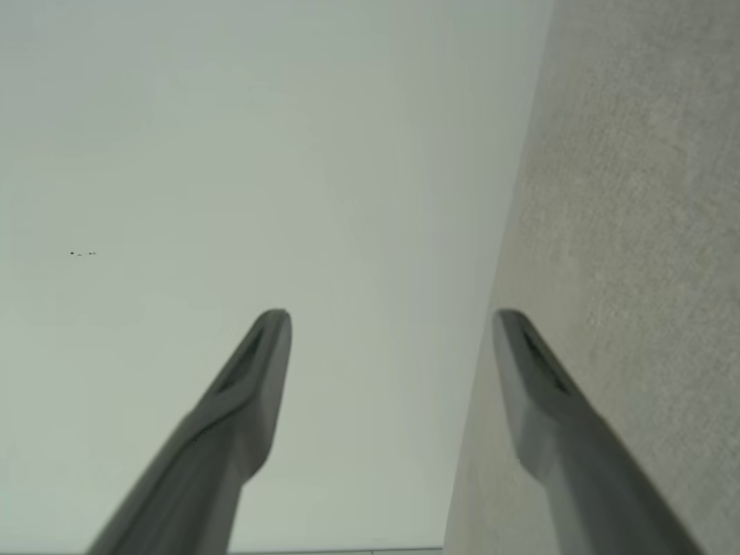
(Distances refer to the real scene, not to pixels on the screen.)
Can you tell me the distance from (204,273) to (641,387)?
1.898 feet

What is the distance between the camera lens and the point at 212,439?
0.251 ft

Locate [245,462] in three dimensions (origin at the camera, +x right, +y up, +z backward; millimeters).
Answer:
(-21, -31, -83)

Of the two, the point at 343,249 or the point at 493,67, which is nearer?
the point at 493,67

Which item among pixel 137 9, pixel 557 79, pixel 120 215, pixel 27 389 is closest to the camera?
pixel 557 79

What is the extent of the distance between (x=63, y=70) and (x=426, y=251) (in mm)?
467

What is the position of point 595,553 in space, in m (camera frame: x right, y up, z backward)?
(0.029, -0.035, -0.062)

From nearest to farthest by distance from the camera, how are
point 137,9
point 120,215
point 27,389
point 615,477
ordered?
point 615,477
point 137,9
point 120,215
point 27,389

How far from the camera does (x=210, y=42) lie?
55.4cm

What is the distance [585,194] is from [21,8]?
598mm

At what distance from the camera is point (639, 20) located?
0.201 meters

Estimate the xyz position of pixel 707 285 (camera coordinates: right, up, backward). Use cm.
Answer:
(11.2, -0.2, -16.2)

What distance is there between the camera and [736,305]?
0.495 ft

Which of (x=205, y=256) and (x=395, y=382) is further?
(x=395, y=382)

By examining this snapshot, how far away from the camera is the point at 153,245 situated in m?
0.649

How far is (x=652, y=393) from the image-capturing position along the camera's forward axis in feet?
0.621

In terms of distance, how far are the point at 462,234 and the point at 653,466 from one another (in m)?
0.493

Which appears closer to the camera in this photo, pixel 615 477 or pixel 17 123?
pixel 615 477

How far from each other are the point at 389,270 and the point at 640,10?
0.499 meters

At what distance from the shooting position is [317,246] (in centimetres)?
66.5

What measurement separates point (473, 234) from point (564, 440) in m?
0.605

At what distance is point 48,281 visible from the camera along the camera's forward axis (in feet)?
2.170

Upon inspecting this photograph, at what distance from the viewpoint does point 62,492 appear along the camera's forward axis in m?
0.854
